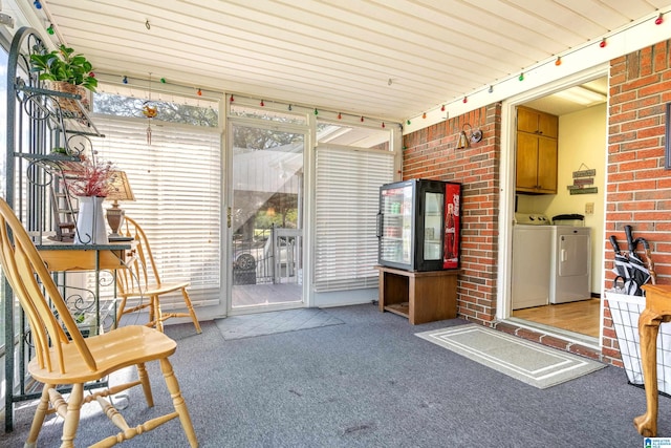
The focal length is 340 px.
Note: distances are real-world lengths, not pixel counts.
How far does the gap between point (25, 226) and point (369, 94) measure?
3085 mm

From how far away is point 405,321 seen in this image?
11.5 ft

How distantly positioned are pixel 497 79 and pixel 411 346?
2588 mm

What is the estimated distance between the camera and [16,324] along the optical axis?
2162mm

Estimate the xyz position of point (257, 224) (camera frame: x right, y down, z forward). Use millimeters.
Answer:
(-856, 0, 3771)

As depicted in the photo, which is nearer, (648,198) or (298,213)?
(648,198)

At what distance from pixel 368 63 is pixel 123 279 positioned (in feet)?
9.14

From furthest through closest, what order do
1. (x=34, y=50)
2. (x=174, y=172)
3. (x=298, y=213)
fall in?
1. (x=298, y=213)
2. (x=174, y=172)
3. (x=34, y=50)

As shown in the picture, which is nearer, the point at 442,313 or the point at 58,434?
the point at 58,434

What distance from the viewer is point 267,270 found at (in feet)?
12.7

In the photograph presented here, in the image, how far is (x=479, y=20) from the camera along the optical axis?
2.34m

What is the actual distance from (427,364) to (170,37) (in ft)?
9.92

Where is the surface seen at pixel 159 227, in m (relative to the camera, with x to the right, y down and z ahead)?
(-1.66, 0.03, 3.26)

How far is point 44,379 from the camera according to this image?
120 cm

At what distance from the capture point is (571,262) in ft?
13.7

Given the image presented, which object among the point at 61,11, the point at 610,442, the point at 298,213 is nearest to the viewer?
the point at 610,442

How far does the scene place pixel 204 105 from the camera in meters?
3.57

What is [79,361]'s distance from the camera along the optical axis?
1.34m

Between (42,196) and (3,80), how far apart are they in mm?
657

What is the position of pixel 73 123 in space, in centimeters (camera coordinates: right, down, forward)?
(-220, -85, 289)

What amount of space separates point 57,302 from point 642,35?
11.8ft

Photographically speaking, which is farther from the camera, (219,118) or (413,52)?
(219,118)

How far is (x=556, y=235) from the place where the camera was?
404 cm
